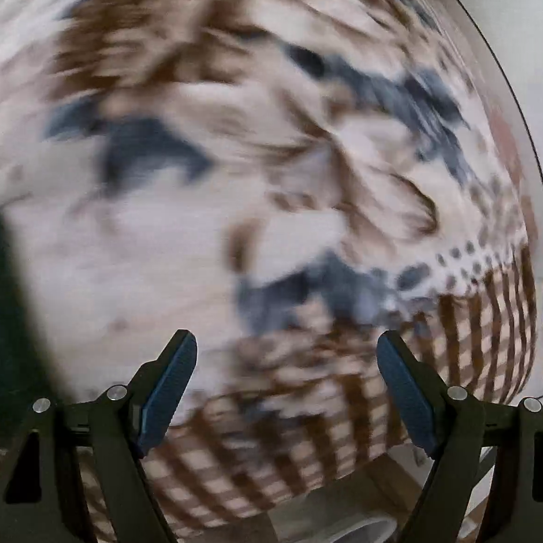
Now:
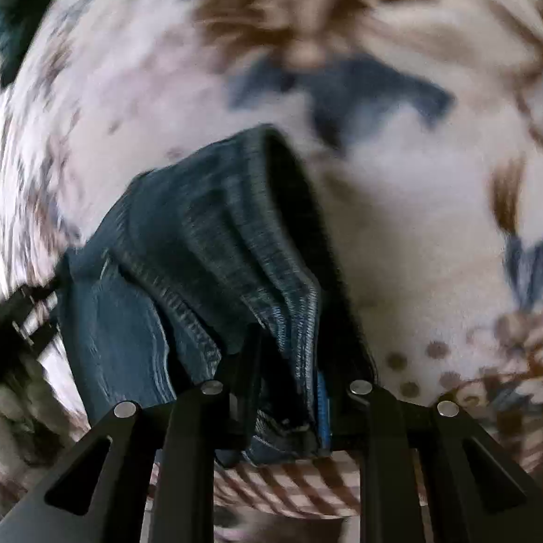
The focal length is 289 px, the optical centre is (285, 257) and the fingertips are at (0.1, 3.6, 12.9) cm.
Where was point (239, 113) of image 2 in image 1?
[45, 144]
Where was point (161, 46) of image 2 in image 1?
[22, 56]
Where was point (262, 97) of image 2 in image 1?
[70, 133]
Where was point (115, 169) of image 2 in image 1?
out of view
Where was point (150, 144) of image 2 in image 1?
out of view
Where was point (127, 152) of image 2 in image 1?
out of view
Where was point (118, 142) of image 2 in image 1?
out of view
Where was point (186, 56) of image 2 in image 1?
[34, 75]
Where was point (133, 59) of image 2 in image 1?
out of view
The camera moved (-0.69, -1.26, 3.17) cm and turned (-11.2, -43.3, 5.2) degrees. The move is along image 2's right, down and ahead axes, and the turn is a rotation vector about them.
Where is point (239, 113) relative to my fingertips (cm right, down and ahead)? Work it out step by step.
Match in image 1: (45, 144)
Lens distortion: too large to triangulate
Depth ≈ 14.3 cm
Right of the camera ≈ -2.5 cm
Down from the camera ≈ -7.9 cm
Offset = (right, down, depth) − fingertips = (-2.5, -7.9, 14.3) − (0.1, 3.6, 12.9) = (-2.6, -11.5, 1.4) cm
Between the fingers? no
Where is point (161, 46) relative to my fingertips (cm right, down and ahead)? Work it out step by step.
Match in image 1: (22, 56)
Lens distortion: too large to triangulate
Depth ≈ 16.2 cm
Right of the camera ≈ -9.6 cm
Down from the camera ≈ -16.3 cm
Offset = (right, down, depth) − fingertips = (-9.6, -16.3, 16.2) − (0.1, 3.6, 12.9) = (-9.7, -19.9, 3.3) cm
Between the fingers? no
